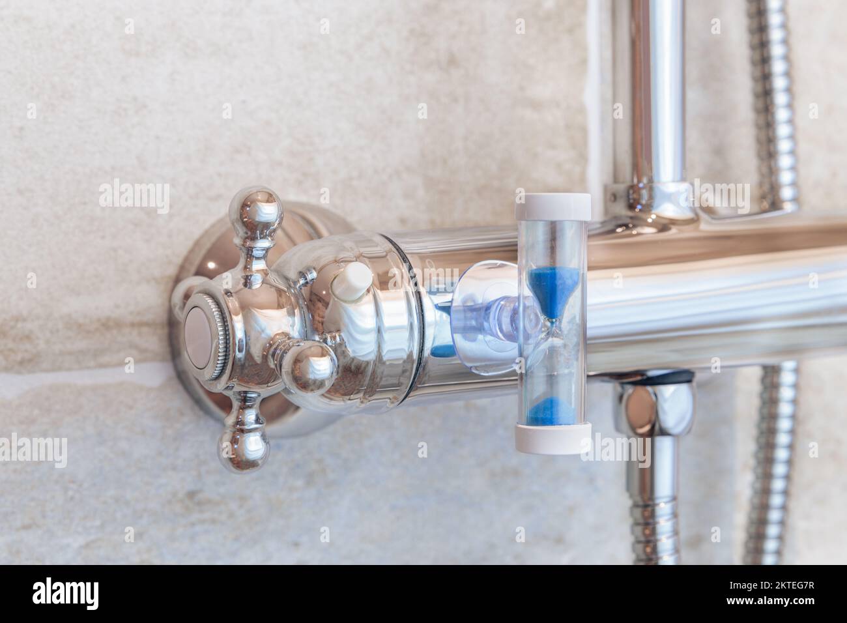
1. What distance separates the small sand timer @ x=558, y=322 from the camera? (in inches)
about 17.7 inches
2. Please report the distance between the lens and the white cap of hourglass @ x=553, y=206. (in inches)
about 17.2 inches
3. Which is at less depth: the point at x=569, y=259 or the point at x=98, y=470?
the point at x=569, y=259
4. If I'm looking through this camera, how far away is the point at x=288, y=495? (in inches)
about 22.4 inches
